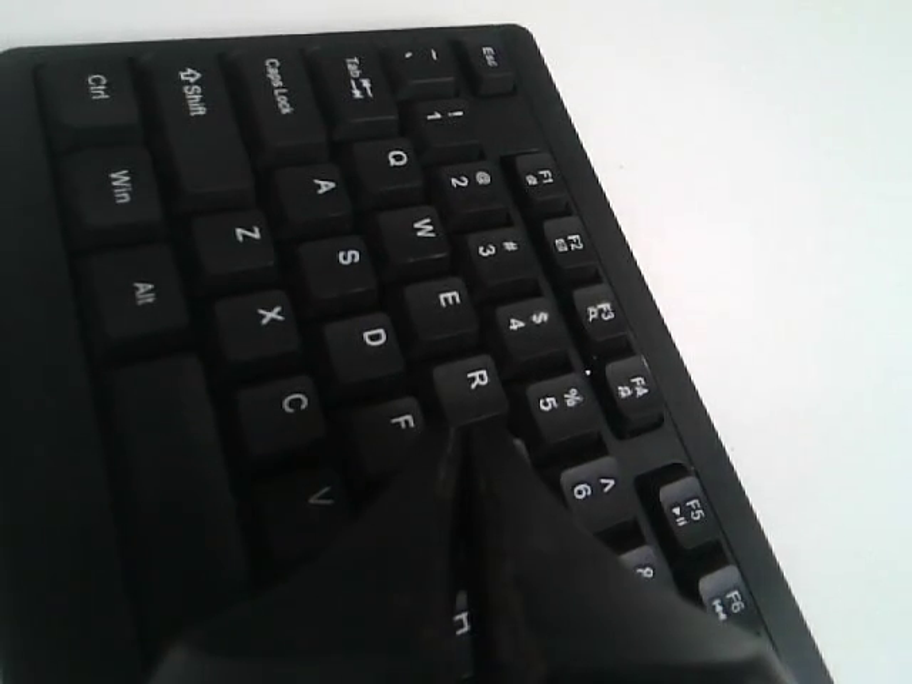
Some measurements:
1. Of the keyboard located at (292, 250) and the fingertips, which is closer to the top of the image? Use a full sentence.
The keyboard located at (292, 250) is closer to the top edge than the fingertips.
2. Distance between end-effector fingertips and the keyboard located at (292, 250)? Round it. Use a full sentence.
The keyboard located at (292, 250) is located 7 cm from the end effector's fingertips.
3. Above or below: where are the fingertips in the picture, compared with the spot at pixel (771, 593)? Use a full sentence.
In the picture, the fingertips are above the spot at pixel (771, 593).
